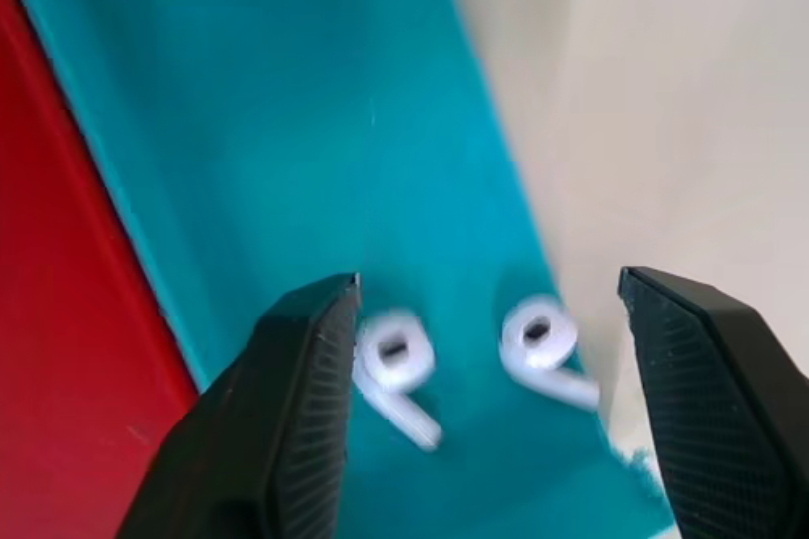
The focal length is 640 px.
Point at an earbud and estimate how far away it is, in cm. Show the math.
Position in the image: (540, 331)
Endpoints: (523, 300), (559, 400)
Size in the image = √((559 − 523)² + (400 − 300)²) = 106 px
True size ≈ 3.1 cm
Depth = focal length × true size / size in the image = 640 × 3.1 / 106 = 18.7 cm
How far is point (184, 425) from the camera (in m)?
0.064
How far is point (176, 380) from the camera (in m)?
0.149
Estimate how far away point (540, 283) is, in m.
0.185
